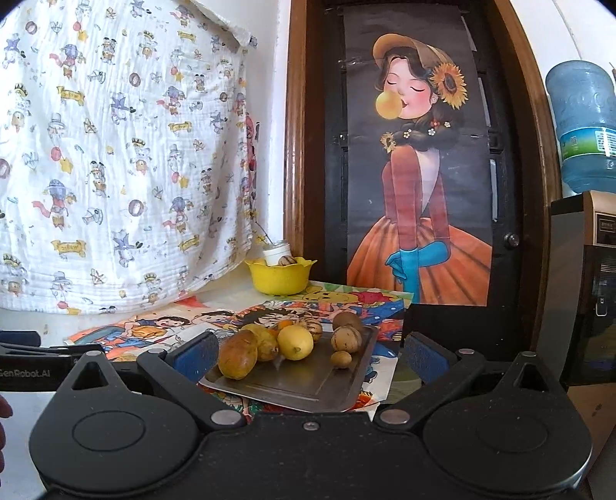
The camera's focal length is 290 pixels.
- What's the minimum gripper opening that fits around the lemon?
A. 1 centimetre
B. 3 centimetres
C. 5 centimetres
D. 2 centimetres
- C
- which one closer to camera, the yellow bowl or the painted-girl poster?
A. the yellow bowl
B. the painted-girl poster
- A
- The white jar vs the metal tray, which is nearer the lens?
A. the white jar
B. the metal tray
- B
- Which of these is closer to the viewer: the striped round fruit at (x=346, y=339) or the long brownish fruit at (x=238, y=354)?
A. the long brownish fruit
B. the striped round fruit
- A
